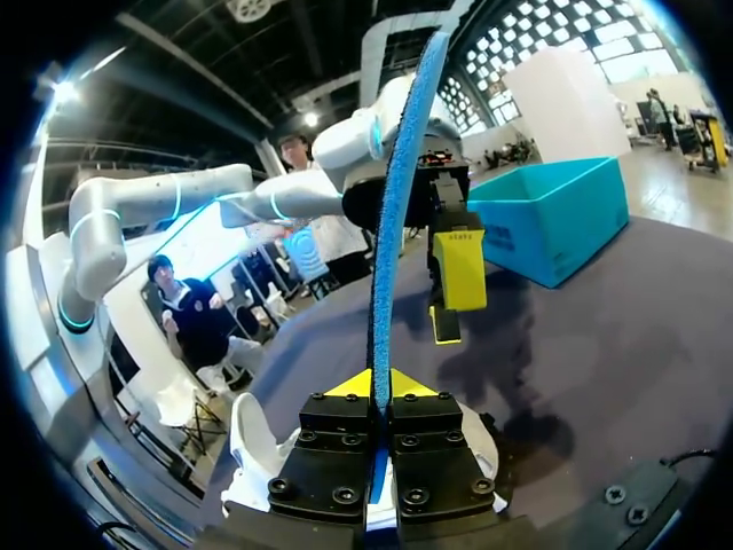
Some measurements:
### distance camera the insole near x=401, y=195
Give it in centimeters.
about 6.6cm

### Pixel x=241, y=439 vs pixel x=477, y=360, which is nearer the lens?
pixel x=241, y=439

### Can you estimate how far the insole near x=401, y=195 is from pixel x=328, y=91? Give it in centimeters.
about 710.2cm

